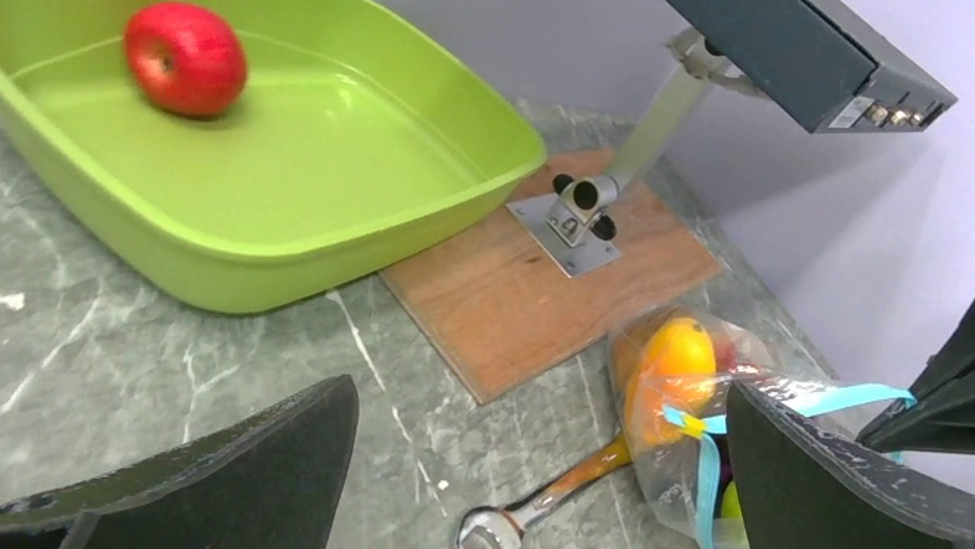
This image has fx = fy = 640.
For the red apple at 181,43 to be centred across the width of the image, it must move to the right.
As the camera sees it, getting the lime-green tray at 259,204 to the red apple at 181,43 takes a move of 43 mm to the left, 109 mm up and 26 mm back.
